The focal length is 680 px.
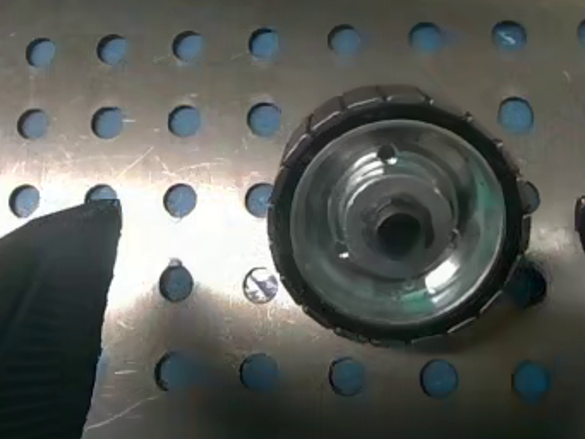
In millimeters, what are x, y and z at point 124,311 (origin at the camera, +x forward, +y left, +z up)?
(140, 34, -18)

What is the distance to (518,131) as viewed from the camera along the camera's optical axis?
0.465 ft

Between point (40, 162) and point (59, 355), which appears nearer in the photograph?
point (59, 355)

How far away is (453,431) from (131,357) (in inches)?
2.52

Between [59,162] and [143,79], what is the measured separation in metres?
0.03

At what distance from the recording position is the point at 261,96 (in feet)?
0.48

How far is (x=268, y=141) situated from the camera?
0.14m

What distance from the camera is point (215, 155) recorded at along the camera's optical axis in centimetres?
14.5

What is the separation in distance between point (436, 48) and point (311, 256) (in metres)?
0.06

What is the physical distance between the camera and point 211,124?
0.480ft

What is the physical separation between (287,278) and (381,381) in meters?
0.03

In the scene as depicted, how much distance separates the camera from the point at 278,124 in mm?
145

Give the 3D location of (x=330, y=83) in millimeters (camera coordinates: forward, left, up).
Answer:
(146, -8, 30)

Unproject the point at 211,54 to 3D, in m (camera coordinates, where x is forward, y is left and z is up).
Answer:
(0.149, 0.018, 0.037)

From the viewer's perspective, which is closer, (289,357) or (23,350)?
(23,350)

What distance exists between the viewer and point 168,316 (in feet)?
0.46

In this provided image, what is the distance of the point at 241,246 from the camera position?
5.54 inches

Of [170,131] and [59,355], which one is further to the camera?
[170,131]

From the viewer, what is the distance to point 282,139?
0.14 meters

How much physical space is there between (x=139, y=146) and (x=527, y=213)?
3.18 inches
